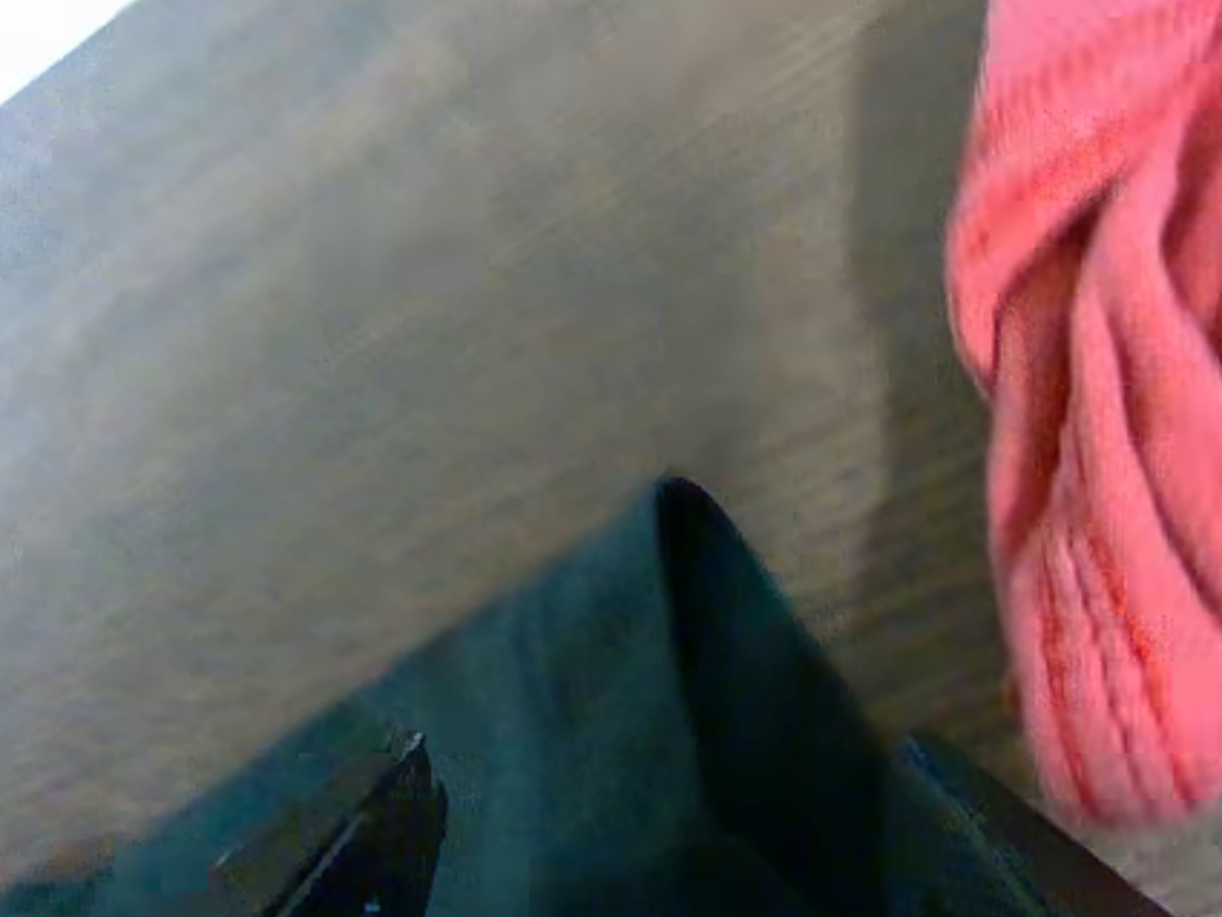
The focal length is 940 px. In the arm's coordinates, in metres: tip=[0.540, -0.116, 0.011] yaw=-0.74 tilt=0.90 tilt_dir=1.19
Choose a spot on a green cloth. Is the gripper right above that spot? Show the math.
Green cloth: at (688, 814)
Where the gripper would land: (720, 788)
Error right in the picture: about -0.005 m
Error up in the picture: about -0.003 m
Picture right, in the arm's axes = (cos(yaw), sin(yaw)) = (cos(-0.74), sin(-0.74)) = (0.738, -0.674)
Picture up, in the arm's axes = (-sin(yaw), cos(yaw)) = (0.674, 0.738)
Move = error right * picture right + error up * picture up = -0.005 * (0.738, -0.674) + (-0.003) * (0.674, 0.738) = (-0.006, 0.001) m
Goal = tip + move = (0.540, -0.116) + (-0.006, 0.001) = (0.534, -0.115) m
Distance to move = sqrt((-0.006)^2 + 0.001^2) = 0.006 m
Lined up (within 0.02 m)? 0.006 < 0.02, so yes
